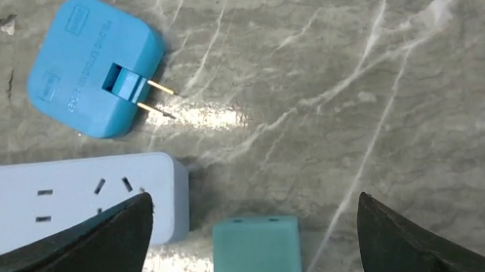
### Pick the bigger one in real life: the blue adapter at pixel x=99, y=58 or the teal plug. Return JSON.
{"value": "blue adapter"}

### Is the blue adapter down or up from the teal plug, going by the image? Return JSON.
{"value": "up"}

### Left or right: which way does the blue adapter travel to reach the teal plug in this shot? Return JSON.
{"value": "right"}

